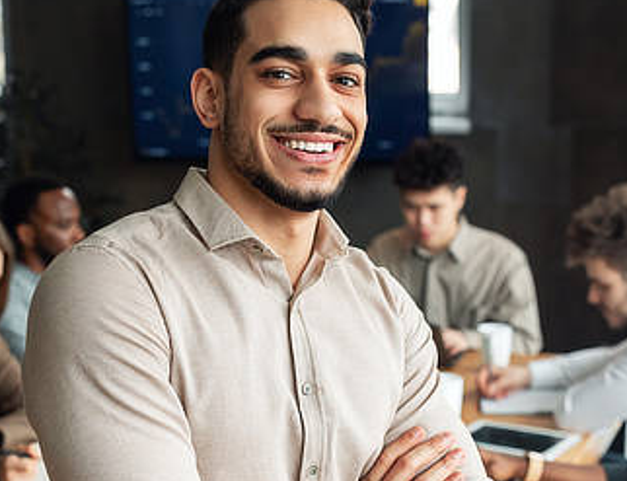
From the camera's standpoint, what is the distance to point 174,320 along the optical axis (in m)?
1.16

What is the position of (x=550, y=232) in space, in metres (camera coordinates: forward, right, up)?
(4.74, 1.01, 0.03)

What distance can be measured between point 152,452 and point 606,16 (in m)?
3.87

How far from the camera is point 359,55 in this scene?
1.27 meters

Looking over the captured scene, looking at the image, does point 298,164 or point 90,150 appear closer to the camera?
point 298,164

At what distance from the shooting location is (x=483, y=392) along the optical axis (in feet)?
9.82

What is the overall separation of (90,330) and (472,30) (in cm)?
392

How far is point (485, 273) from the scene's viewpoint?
3962 millimetres

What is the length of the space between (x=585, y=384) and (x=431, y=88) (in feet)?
8.07

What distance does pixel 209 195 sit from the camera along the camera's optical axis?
1.25 meters

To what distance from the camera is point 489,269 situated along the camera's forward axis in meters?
3.96

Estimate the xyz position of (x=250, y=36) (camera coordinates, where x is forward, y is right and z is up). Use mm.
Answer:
(1237, -69, 223)

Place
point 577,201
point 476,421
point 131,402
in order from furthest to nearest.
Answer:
point 577,201, point 476,421, point 131,402

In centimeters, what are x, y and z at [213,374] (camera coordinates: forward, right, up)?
(117, -11, -14)

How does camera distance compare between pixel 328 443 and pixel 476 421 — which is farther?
pixel 476 421

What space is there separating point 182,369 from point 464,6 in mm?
4031

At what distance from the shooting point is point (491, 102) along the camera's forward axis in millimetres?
4772

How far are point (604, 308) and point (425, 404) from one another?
1.82 metres

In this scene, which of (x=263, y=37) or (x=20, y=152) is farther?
(x=20, y=152)

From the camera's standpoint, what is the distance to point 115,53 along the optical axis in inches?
211

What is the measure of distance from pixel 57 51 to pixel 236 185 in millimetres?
4437

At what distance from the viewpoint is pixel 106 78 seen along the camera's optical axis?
5.40 meters

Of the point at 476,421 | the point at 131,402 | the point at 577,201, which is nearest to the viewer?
the point at 131,402
